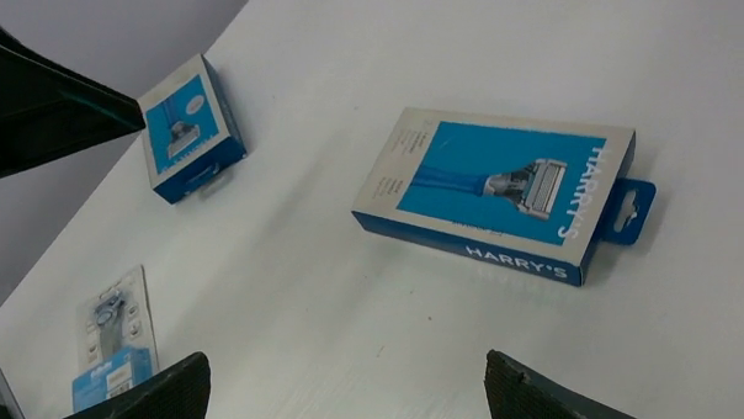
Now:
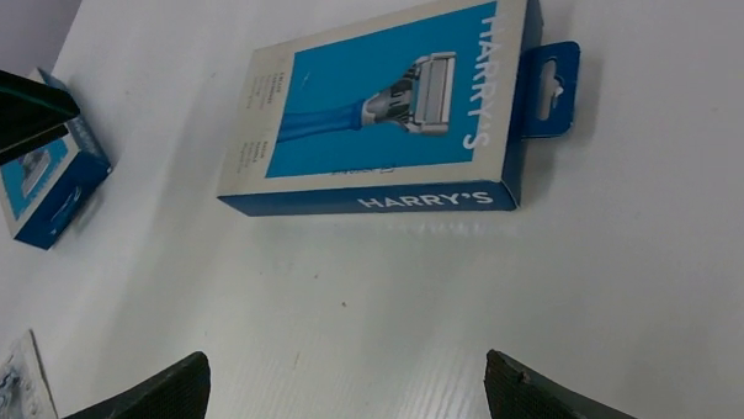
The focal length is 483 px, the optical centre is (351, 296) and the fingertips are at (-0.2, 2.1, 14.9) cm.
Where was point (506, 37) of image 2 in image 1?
[607, 166]
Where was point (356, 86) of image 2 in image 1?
[484, 164]
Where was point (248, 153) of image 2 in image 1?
[384, 185]
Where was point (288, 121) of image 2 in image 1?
[423, 171]
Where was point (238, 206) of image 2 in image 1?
[364, 222]
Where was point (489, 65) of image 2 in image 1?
[590, 182]
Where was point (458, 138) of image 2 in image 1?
[555, 227]
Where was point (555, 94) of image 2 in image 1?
[630, 216]
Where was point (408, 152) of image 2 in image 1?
[514, 224]
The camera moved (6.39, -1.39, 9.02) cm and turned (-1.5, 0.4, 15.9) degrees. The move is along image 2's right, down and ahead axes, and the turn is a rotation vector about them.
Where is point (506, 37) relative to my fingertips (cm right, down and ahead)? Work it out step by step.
Match in image 1: (607, 166)
Lens distortion: small
With the camera's turn undone = (607, 166) rotated by (1.5, -0.4, -15.9) degrees = (558, 88)
Disparity in x = 558 - 506 = 52 px
Pixels from centre = 558 - 351 = 207 px
Depth = (focal length * move right - pixels from centre * move ahead) / disparity = (483 * 6.39 - 207 * 9.02) / 52 = (3086.37 - 1867.14) / 52 = 1219.23 / 52 = 23.4 cm
Right of the camera: about 7.6 cm
Down from the camera: about -12.7 cm
Offset = (right, down, depth) - fingertips = (7.6, -12.7, 23.4) - (-0.2, 2.1, 14.9) = (7.8, -14.8, 8.5) cm
Between the fingers? no
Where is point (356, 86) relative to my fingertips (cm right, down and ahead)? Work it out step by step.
Match in image 1: (484, 164)
Lens distortion: small
With the camera's turn undone = (484, 164) rotated by (1.5, -0.4, -15.9) degrees = (438, 119)
Disparity in x = 438 - 356 = 82 px
Pixels from centre = 438 - 351 = 87 px
Depth = (focal length * move right - pixels from centre * move ahead) / disparity = (483 * 6.39 - 87 * 9.02) / 82 = (3086.37 - 784.74) / 82 = 2301.63 / 82 = 28.1 cm
Right of the camera = (x - centre x) * depth / focal length = (356 - 351) * 28.1 / 483 = 0.3 cm
Down from the camera = (y - centre y) * depth / focal length = (86 - 296) * 28.1 / 483 = -12.2 cm
Offset = (right, down, depth) - fingertips = (0.3, -12.2, 28.1) - (-0.2, 2.1, 14.9) = (0.5, -14.3, 13.2) cm
Between the fingers? no
